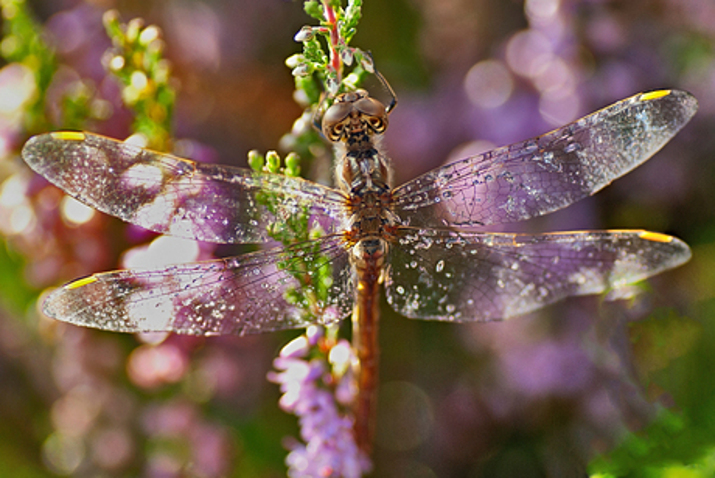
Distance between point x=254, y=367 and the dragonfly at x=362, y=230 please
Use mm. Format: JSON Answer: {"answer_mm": 32}
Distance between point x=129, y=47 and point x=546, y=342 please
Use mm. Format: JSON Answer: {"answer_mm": 55}
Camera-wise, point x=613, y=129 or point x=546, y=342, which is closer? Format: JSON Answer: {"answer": "point x=613, y=129"}
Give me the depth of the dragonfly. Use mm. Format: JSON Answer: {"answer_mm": 65}
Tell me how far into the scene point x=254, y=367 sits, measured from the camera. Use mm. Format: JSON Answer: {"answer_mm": 89}
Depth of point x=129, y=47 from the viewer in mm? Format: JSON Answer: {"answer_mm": 71}
